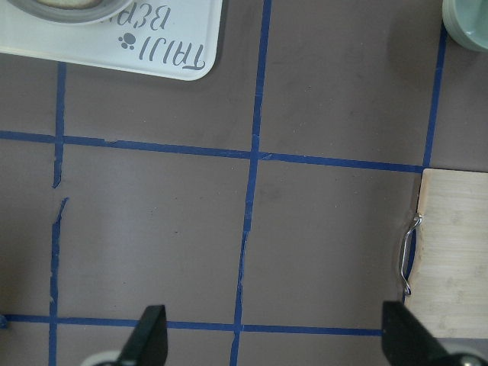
What lateral and vertical jog brings the TCP onto the line toward the plate located at (x=58, y=15)?
[A] left 9.2 in, then down 8.8 in
[B] left 9.2 in, then up 8.8 in
[C] right 9.2 in, then down 8.8 in
[D] right 9.2 in, then up 8.8 in

[B]

Depth to the plate located at (x=58, y=15), please.
[A] 16.3 in
[B] 27.1 in

[A]

